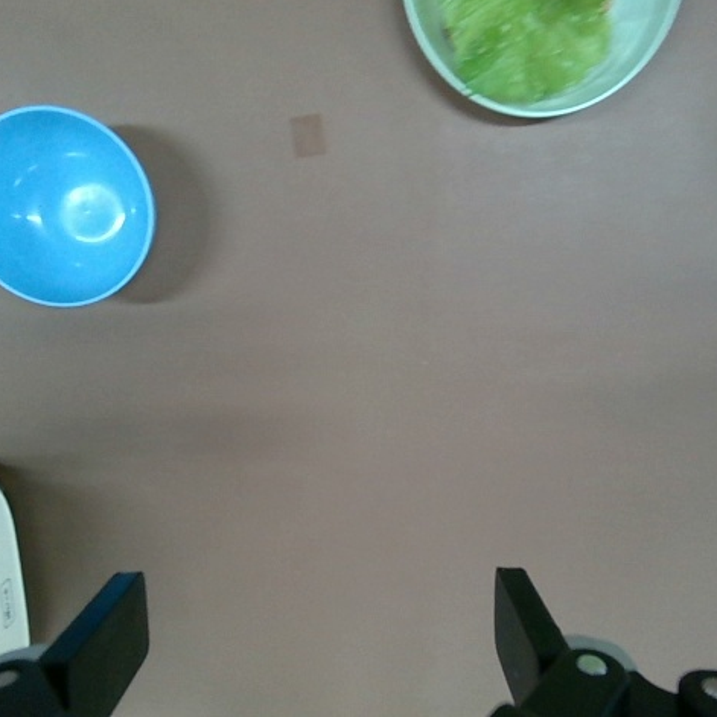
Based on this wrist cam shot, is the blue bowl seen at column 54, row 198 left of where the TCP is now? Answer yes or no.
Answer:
Yes
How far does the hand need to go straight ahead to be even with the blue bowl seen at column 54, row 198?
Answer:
29.5 centimeters
